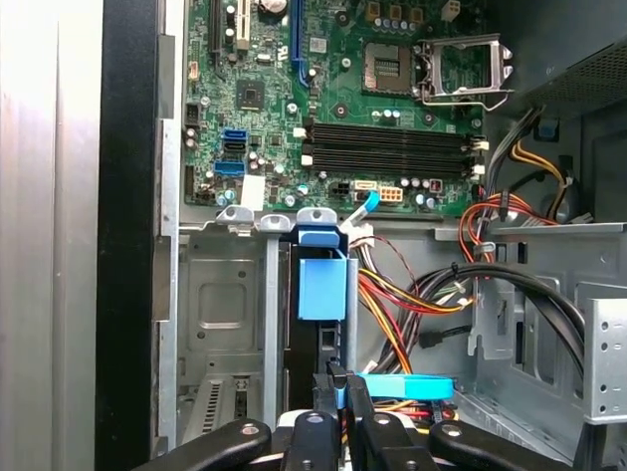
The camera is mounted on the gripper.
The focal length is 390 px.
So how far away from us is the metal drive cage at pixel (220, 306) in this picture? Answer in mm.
317
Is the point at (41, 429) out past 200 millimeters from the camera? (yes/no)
Yes.
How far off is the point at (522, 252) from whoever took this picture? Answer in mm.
324
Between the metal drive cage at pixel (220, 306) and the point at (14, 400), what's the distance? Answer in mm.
168
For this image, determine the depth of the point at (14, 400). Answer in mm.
293
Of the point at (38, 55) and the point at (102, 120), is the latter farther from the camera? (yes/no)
No.
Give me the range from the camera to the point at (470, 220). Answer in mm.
322
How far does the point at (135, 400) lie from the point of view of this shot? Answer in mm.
141
